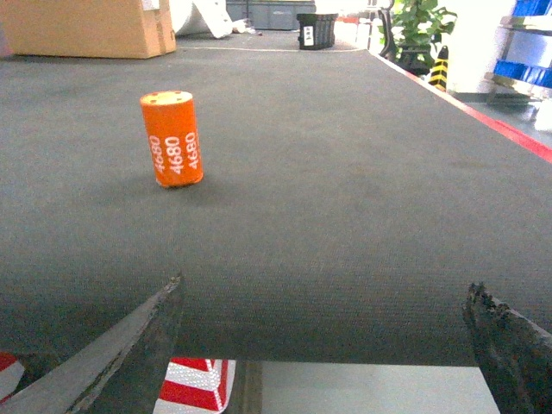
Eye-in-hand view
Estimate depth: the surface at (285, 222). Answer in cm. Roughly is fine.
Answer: 28 centimeters.
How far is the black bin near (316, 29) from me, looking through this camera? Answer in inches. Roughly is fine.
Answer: 54 inches.
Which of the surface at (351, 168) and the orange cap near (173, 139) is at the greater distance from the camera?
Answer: The surface at (351, 168).
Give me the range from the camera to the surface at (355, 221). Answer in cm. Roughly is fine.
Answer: 29 centimeters.
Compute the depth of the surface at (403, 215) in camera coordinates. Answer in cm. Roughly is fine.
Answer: 29 centimeters.
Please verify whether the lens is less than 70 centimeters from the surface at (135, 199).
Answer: Yes.
